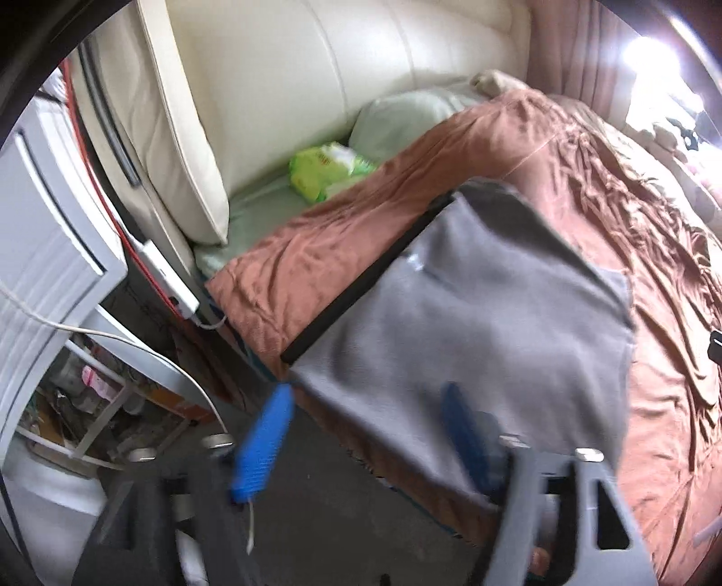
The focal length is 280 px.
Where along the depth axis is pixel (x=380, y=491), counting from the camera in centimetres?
60.9 cm

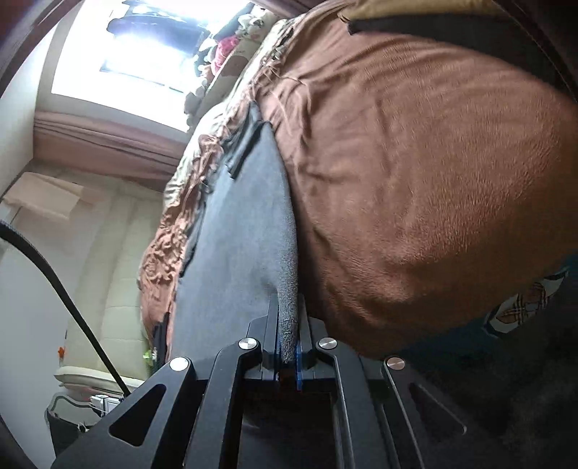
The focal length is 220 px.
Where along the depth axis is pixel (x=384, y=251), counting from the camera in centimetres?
12.4 cm

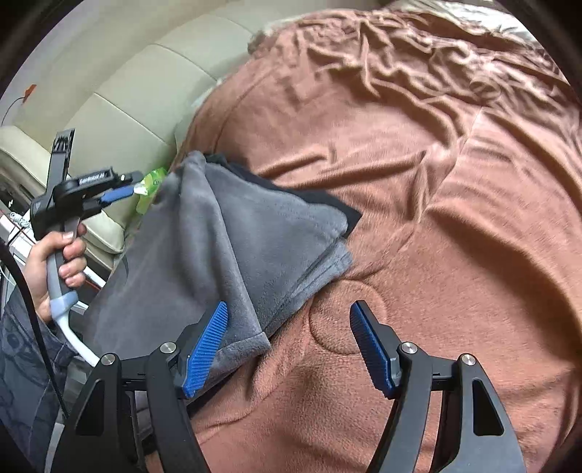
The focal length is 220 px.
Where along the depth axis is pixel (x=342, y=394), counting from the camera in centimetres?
13.1 cm

